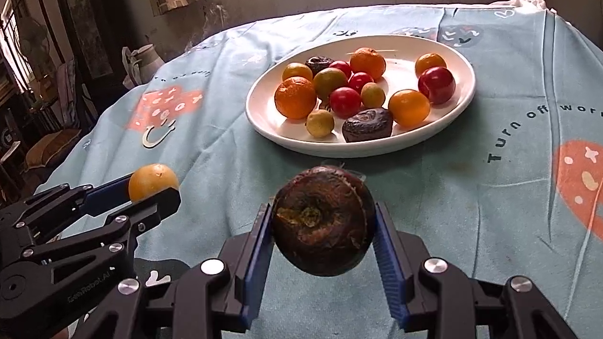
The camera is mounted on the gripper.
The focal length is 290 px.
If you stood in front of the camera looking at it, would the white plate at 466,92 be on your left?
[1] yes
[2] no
[1] yes
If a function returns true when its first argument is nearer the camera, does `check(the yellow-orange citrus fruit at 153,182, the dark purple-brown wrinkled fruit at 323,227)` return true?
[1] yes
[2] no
[2] no
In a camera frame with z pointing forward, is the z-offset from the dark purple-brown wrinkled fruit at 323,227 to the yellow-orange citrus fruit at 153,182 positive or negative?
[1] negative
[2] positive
[2] positive
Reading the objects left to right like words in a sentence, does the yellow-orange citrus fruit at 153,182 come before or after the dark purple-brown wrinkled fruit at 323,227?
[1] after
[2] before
[2] before
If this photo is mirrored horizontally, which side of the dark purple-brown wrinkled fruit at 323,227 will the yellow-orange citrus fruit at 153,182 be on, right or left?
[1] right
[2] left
[1] right
